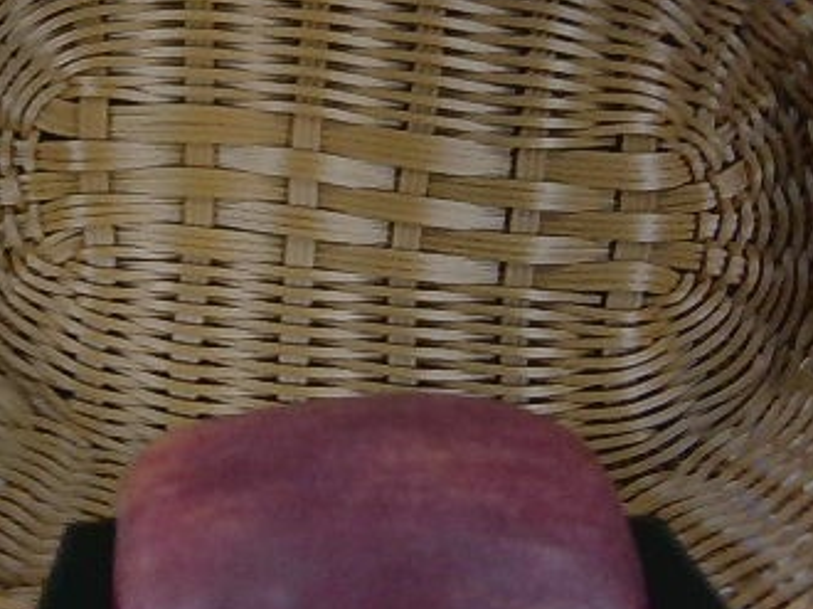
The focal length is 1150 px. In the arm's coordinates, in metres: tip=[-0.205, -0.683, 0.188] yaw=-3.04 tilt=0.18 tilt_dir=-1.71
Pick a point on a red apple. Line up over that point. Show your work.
Red apple: pixel (378, 607)
Where the gripper would land: (362, 575)
Offset right in the image: about -0.001 m
Offset up in the image: about 0.004 m
Image right, in the arm's axes = (cos(yaw), sin(yaw)) = (cos(-3.04), sin(-3.04)) = (-0.995, -0.101)
Image up, in the arm's axes = (-sin(yaw), cos(yaw)) = (0.101, -0.995)
Move = offset right * image right + offset up * image up = -0.001 * (-0.995, -0.101) + 0.004 * (0.101, -0.995) = (0.001, -0.004) m
Target = tip + move = (-0.205, -0.683) + (0.001, -0.004) = (-0.204, -0.687) m
Length of the move = sqrt(0.001^2 + (-0.004)^2) = 0.004 m
Lined up already (within 0.02 m)? 0.004 < 0.02, so yes
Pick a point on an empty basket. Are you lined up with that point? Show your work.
Empty basket: pixel (373, 166)
Where the gripper would land: (362, 575)
Offset right in the image: about 0.024 m
Offset up in the image: about 0.068 m
Image right, in the arm's axes = (cos(yaw), sin(yaw)) = (cos(-3.04), sin(-3.04)) = (-0.995, -0.101)
Image up, in the arm's axes = (-sin(yaw), cos(yaw)) = (0.101, -0.995)
Move = offset right * image right + offset up * image up = 0.024 * (-0.995, -0.101) + 0.068 * (0.101, -0.995) = (-0.017, -0.070) m
Target = tip + move = (-0.205, -0.683) + (-0.017, -0.070) = (-0.222, -0.753) m
Length of the move = sqrt((-0.017)^2 + (-0.070)^2) = 0.072 m
Lined up (within 0.02 m)? 0.072 >= 0.02, so no
